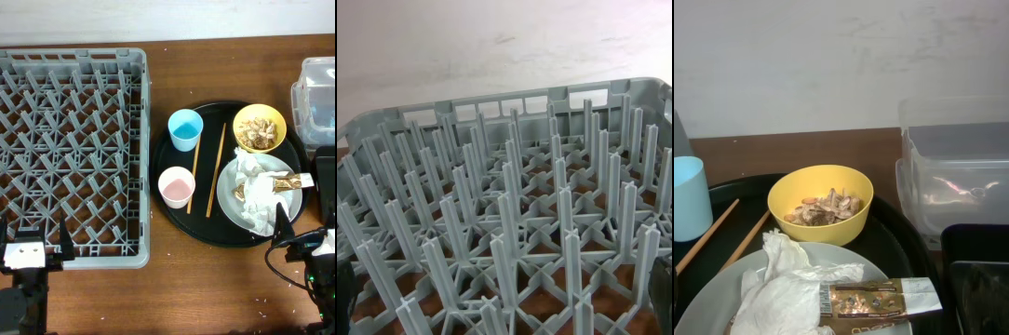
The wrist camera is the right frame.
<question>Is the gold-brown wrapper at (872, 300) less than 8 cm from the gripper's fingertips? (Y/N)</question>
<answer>N.</answer>
